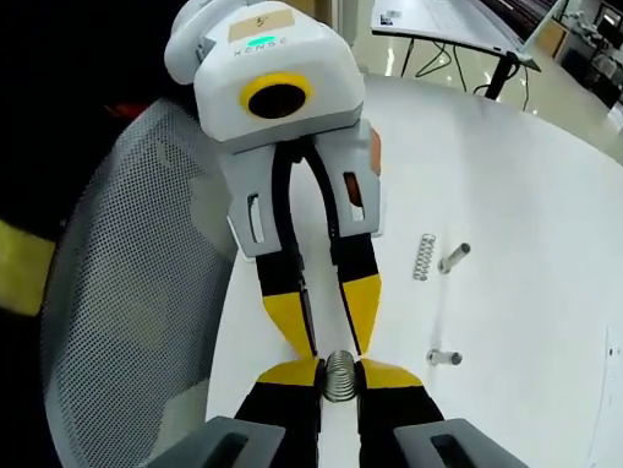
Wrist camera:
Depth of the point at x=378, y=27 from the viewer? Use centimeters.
Roughly 28.2 centimeters
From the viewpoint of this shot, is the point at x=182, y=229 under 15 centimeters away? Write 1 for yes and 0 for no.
0
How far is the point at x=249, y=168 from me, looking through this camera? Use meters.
Roughly 0.134 meters
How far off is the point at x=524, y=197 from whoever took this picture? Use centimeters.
Roughly 28.3 centimeters
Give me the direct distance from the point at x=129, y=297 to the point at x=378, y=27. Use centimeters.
Roughly 45.8 centimeters
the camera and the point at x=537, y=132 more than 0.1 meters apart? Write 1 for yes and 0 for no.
1
